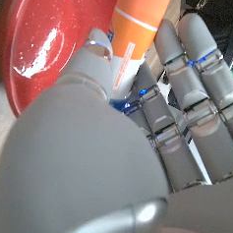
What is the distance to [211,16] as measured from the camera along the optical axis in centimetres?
126.8

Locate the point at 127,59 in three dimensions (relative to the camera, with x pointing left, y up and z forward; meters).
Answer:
(-0.007, 0.029, 0.125)

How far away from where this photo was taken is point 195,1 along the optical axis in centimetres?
131.1

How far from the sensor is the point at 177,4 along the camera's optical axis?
500 millimetres

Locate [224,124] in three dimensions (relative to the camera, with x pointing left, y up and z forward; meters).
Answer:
(-0.052, -0.004, 0.099)

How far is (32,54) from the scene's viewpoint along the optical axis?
0.229 m

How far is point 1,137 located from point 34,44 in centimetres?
9.5

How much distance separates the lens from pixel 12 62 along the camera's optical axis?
15.2 cm

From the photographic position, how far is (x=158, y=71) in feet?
1.944

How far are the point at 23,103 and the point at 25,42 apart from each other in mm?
53

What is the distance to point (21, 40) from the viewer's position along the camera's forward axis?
21.4 centimetres

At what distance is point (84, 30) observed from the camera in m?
0.269

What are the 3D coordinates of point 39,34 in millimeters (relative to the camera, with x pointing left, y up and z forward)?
(74, 74, 228)

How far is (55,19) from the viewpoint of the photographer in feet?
0.775
